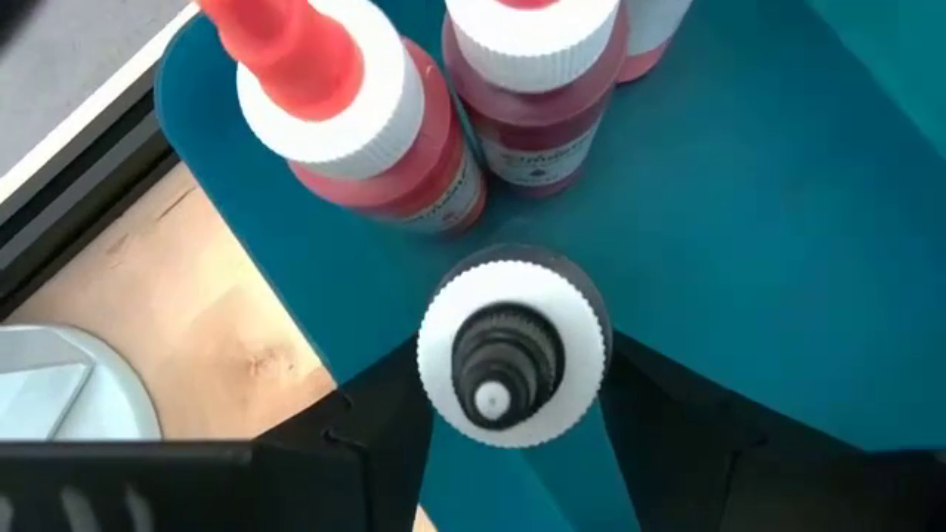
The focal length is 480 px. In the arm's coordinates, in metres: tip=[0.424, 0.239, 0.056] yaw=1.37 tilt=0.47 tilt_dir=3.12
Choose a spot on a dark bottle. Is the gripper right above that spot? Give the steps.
Dark bottle: pixel (512, 352)
Spot straight below the gripper: (520, 354)
Offset right in the picture ≈ -0.001 m
Offset up in the picture ≈ 0.003 m
Picture right, in the arm's axes = (cos(yaw), sin(yaw)) = (cos(1.37), sin(1.37)) = (0.199, 0.980)
Picture up, in the arm's axes = (-sin(yaw), cos(yaw)) = (-0.980, 0.199)
Move = offset right × picture right + offset up × picture up = -0.001 × (0.199, 0.980) + 0.003 × (-0.980, 0.199) = (-0.003, 0.000) m
Target = tip + move = (0.424, 0.239) + (-0.003, 0.000) = (0.421, 0.239) m
Distance to move = √((-0.003)² + 0.000²) = 0.003 m
Lined up (within 0.02 m)? 0.003 < 0.02, so yes
